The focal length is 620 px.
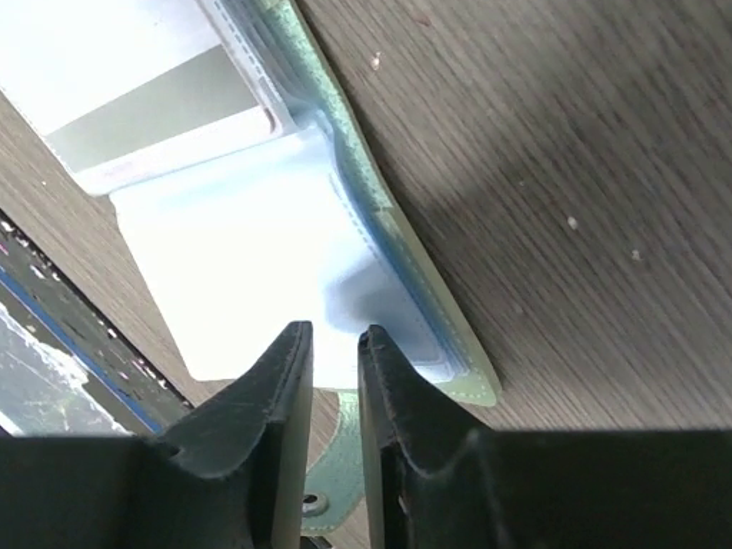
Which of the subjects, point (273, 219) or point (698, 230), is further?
point (273, 219)

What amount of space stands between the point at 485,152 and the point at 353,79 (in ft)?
0.092

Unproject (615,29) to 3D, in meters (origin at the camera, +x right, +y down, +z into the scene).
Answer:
(0.034, -0.034, 0.085)

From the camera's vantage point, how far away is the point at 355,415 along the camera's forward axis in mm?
183

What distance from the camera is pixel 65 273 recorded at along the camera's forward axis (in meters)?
0.269

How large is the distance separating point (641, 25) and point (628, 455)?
0.069 m

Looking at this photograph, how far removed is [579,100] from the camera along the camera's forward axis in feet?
0.310

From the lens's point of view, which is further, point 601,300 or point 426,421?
point 601,300

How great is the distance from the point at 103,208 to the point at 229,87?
0.371 ft

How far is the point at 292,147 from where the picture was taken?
0.123 metres

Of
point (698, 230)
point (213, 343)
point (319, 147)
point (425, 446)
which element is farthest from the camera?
point (213, 343)

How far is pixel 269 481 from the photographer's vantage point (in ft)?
0.248

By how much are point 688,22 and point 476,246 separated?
0.057 meters

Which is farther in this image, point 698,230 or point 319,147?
point 319,147

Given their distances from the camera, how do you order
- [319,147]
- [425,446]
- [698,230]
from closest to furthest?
[425,446] < [698,230] < [319,147]

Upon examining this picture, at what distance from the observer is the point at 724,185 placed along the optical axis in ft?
0.300

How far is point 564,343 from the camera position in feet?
0.428

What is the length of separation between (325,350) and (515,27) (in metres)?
0.097

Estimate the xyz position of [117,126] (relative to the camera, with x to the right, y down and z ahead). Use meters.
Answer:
(-0.058, -0.034, 0.141)

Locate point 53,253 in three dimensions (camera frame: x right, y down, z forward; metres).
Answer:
(-0.136, -0.009, 0.263)

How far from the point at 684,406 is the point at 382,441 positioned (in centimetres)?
7.5

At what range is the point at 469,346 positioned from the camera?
5.57 inches

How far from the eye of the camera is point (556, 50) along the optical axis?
0.091 meters
